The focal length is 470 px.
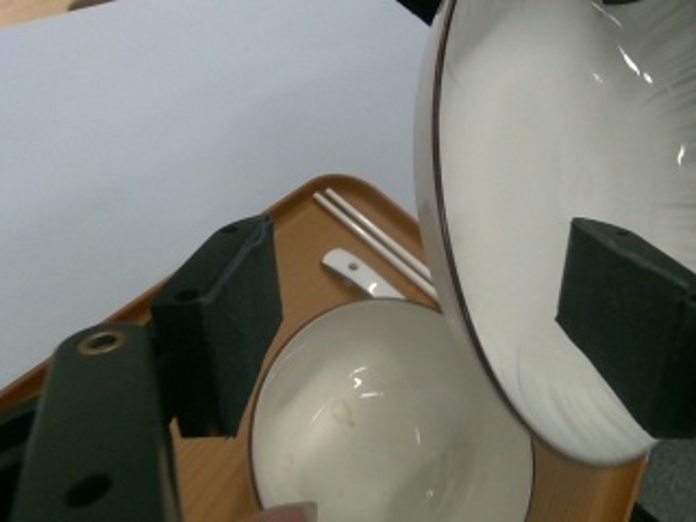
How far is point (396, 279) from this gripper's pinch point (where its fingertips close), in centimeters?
19.1

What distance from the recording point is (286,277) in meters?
0.28

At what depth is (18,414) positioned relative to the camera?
0.228 ft

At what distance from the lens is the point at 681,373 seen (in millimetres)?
74

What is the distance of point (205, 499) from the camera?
0.691 feet

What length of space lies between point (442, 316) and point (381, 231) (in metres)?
0.11

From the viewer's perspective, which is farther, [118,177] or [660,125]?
[118,177]

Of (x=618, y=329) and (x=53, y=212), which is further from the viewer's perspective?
(x=53, y=212)

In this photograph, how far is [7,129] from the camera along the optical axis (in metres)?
0.29

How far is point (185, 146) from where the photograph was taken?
1.043 ft

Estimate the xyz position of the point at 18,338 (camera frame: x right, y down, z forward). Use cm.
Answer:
(-15.3, 3.6, 23.3)

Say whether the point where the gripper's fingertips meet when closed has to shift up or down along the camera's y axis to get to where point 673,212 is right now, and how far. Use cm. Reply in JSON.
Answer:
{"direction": "up", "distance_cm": 1.9}

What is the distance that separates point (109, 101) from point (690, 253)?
354 mm

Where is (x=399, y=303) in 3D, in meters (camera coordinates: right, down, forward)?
(0.023, 0.019, 0.209)

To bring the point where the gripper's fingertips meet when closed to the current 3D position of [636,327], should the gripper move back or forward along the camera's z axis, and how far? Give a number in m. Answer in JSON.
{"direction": "back", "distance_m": 0.025}

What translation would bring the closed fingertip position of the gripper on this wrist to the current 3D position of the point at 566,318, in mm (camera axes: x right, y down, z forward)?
(39, 19, 4)

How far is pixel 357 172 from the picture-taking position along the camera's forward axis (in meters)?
0.34

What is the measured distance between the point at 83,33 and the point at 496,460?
0.38 metres

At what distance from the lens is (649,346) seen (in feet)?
0.26

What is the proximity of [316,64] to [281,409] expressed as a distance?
1.005ft

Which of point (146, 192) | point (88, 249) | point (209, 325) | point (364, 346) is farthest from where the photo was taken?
point (146, 192)

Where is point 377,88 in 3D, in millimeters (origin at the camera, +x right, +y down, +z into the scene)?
(26, -148, 402)

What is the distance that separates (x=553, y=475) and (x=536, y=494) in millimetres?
17

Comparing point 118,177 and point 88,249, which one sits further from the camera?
point 118,177

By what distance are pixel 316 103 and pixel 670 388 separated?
34.0 centimetres

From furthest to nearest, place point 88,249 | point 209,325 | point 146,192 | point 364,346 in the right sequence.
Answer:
point 146,192, point 88,249, point 364,346, point 209,325

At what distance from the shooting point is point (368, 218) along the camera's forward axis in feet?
1.04
